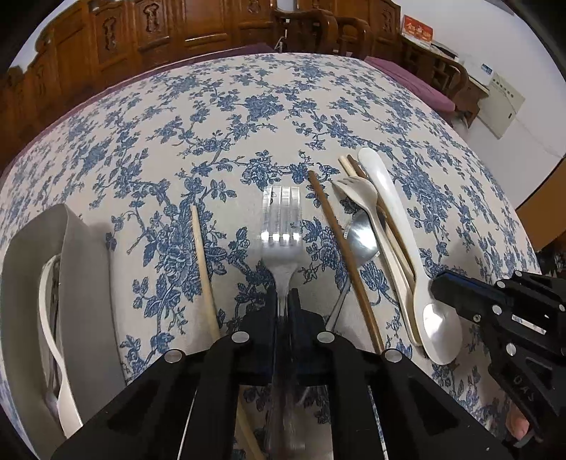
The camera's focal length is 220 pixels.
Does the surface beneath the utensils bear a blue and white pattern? Yes, it does.
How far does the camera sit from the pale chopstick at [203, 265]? approximately 13.4 centimeters
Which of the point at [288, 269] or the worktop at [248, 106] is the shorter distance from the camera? the point at [288, 269]
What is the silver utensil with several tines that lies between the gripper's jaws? A fork.
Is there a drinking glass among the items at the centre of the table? No, there is not.
